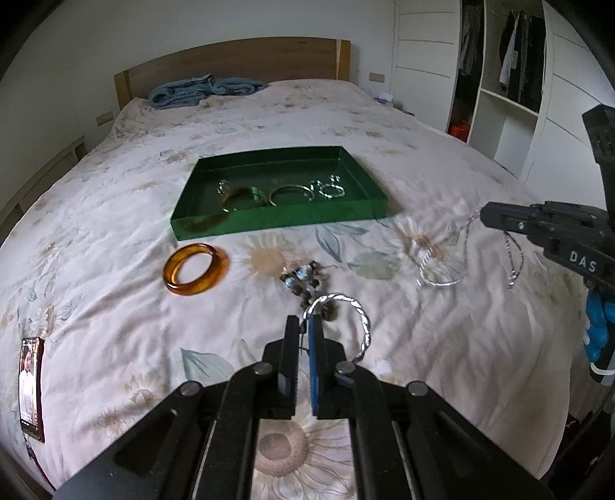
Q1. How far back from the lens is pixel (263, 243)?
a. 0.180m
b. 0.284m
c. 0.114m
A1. b

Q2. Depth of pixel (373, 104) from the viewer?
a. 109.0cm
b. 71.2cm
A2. a

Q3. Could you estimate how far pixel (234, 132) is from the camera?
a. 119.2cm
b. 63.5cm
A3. b

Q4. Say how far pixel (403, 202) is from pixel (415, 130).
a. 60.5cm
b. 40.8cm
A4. a

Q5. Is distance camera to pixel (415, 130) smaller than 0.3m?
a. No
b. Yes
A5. a

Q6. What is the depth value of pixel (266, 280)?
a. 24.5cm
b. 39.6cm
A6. a

